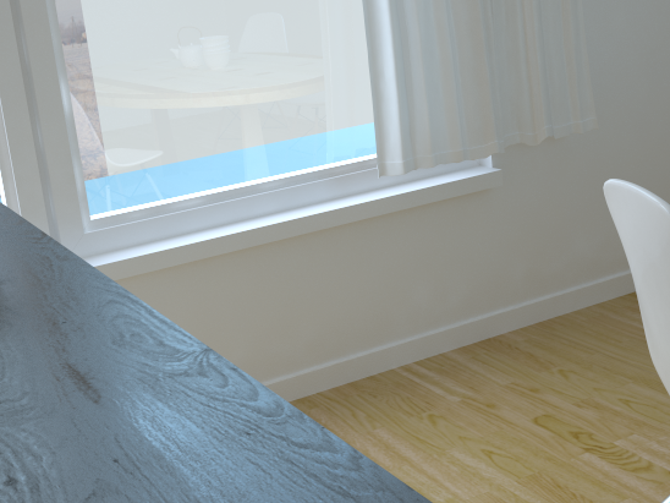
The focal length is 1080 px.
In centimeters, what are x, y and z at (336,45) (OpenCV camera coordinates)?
(1, -60, 313)

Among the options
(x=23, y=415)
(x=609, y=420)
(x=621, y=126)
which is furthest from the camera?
(x=621, y=126)

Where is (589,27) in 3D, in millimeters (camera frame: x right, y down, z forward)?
(813, -715, 3462)

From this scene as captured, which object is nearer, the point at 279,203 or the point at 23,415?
the point at 23,415

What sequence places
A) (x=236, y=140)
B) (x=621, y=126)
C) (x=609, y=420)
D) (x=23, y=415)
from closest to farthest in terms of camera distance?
(x=23, y=415)
(x=609, y=420)
(x=236, y=140)
(x=621, y=126)

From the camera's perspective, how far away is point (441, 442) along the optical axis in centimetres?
282

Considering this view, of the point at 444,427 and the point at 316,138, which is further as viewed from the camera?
the point at 316,138

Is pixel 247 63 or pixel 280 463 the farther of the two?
pixel 247 63

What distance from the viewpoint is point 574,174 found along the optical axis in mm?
3546

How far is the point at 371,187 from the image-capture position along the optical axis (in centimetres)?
324

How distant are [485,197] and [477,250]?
0.17 m

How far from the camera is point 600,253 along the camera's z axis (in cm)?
367

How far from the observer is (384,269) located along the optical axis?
10.7 ft

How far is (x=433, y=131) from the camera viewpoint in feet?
10.1

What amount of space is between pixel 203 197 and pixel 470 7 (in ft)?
3.06

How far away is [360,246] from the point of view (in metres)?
3.19

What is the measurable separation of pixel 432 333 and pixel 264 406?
2598mm

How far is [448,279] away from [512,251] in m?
0.26

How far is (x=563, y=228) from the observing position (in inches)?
140

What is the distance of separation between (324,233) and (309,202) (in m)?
0.10

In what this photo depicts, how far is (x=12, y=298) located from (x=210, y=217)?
6.13 feet

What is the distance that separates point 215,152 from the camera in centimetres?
301

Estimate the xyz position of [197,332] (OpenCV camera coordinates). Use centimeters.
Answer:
(-38, 22, 299)
